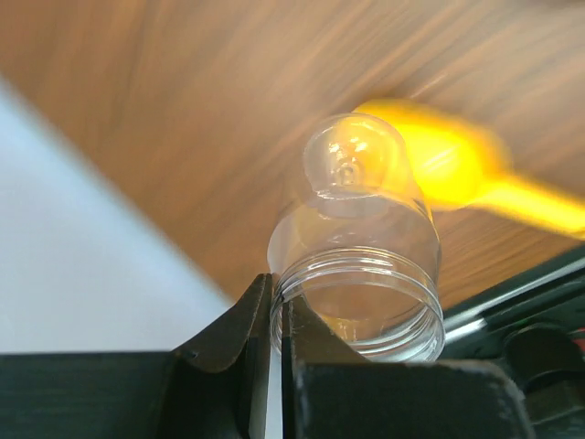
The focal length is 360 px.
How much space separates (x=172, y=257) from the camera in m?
0.413

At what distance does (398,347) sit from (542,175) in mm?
241

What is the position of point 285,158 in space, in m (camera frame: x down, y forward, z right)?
(-0.058, 0.327, -0.012)

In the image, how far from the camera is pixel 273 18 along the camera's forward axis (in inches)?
10.83

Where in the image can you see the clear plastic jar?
(357, 274)

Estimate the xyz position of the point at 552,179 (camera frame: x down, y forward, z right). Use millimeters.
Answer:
(-35, 290, 209)

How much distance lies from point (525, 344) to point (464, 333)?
60mm

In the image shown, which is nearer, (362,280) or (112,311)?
(362,280)

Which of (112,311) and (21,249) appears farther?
(112,311)

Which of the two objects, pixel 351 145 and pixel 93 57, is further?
pixel 93 57

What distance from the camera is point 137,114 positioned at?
13.24 inches

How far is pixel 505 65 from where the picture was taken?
25.9cm

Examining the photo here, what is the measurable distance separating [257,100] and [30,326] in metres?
0.269

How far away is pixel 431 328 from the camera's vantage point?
13.3cm

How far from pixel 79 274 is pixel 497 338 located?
42.6 cm

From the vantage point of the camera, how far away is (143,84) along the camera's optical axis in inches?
12.64

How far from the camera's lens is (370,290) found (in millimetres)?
132

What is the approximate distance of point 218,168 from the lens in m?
0.346
